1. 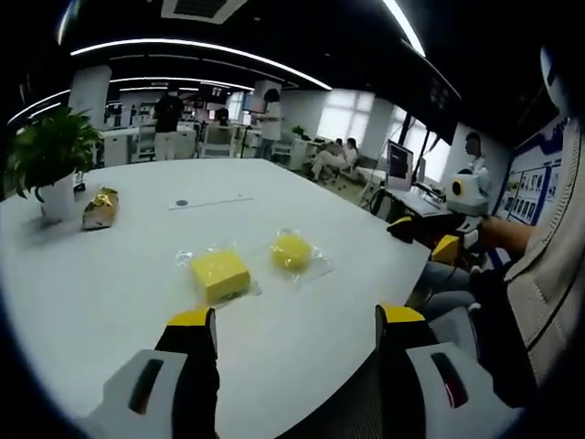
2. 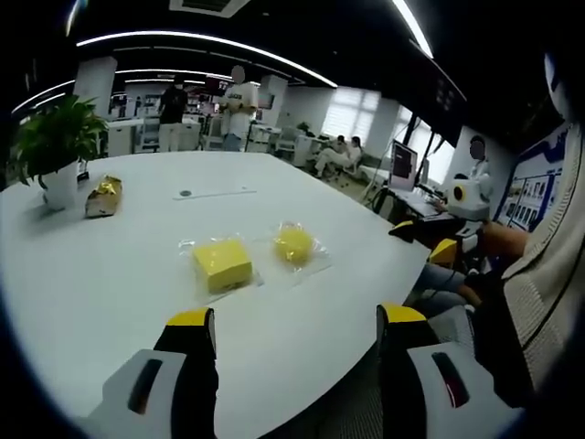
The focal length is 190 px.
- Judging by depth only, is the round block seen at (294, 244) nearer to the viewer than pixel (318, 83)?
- yes
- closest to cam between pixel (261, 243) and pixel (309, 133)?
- From the camera's viewpoint, the closer of pixel (261, 243) and pixel (309, 133) is pixel (261, 243).
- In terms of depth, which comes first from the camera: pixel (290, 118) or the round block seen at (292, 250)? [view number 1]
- Between pixel (290, 118) and the round block seen at (292, 250), the one closer to the camera is the round block seen at (292, 250).
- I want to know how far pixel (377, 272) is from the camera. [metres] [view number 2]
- Relative to the camera, pixel (377, 272) sits at a depth of 0.445 m.
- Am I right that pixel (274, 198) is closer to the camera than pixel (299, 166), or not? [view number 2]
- yes
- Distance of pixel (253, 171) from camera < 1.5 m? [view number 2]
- yes
